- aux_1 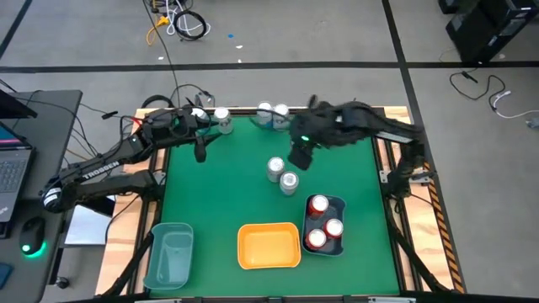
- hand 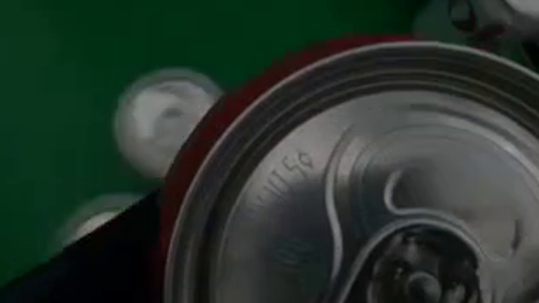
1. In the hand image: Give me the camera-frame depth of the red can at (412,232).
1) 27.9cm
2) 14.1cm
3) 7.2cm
3)
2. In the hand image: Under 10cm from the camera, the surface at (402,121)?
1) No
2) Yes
2)
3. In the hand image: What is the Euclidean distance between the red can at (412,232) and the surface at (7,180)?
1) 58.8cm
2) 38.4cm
2)
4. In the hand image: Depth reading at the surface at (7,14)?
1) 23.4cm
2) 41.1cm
2)
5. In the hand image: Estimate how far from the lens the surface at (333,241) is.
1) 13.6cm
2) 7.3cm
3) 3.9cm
2)
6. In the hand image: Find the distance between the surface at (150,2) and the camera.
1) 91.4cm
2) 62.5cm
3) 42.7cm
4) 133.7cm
3)
